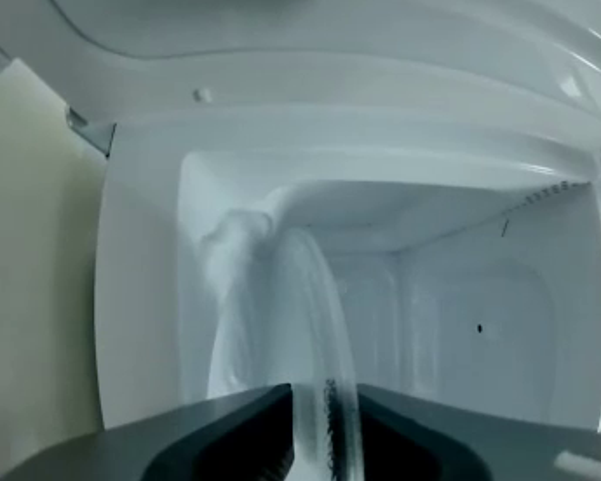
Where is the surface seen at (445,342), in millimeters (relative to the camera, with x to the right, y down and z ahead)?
(145, 101, 231)

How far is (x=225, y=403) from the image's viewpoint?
7.9 cm

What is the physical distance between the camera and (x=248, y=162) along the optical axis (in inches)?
3.31

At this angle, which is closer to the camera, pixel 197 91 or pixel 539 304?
pixel 197 91

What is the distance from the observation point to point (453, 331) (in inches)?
8.61

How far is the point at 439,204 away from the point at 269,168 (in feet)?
0.440

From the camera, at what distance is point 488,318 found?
171mm

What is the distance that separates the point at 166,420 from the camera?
0.064 meters

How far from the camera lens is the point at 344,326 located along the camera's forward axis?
29.4cm

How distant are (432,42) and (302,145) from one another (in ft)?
0.144

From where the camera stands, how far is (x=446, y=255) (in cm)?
21.8

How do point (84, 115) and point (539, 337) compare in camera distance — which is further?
point (539, 337)

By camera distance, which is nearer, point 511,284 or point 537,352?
point 537,352

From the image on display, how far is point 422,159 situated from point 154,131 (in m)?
0.086

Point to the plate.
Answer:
(321, 377)

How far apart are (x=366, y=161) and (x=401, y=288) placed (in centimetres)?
24.8

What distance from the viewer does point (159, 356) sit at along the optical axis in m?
0.066

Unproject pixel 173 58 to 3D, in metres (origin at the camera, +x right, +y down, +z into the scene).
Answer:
(-0.028, -0.040, 0.049)
